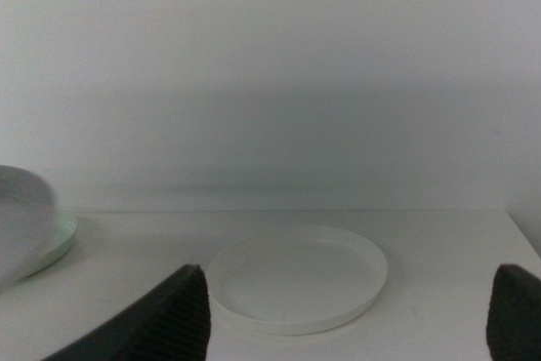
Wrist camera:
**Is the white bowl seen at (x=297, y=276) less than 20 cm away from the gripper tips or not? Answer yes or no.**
no

